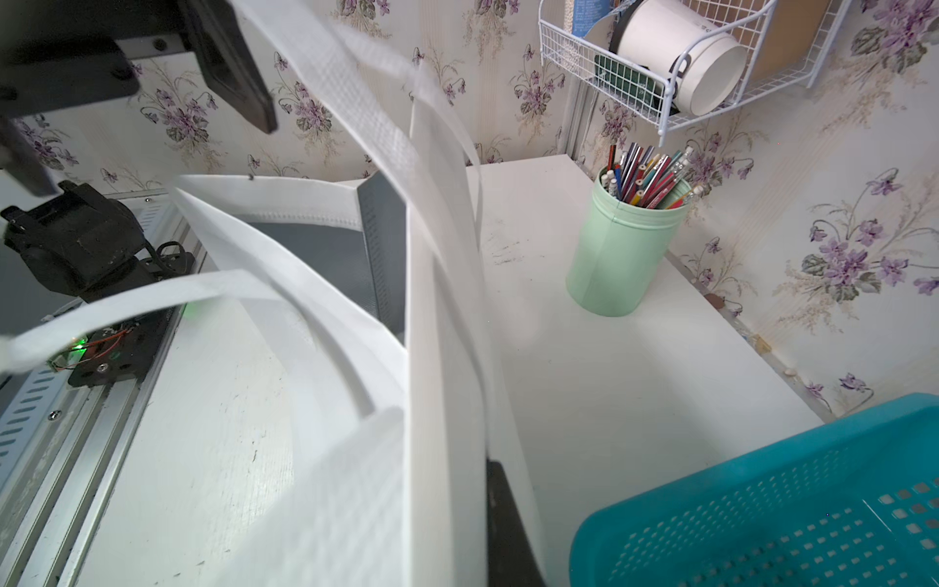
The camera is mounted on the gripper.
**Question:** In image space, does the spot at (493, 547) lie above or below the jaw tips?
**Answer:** Below

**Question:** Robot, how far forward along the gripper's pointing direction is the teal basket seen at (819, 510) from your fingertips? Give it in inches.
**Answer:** 4.8 inches

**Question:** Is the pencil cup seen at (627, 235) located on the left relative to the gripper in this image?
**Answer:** Nope

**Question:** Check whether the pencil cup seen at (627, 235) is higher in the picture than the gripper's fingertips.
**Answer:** Yep

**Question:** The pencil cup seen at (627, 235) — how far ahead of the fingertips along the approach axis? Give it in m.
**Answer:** 0.286 meters

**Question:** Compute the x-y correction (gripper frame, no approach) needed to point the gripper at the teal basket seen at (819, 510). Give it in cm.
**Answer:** 31.1 centimeters to the right, 20.9 centimeters down

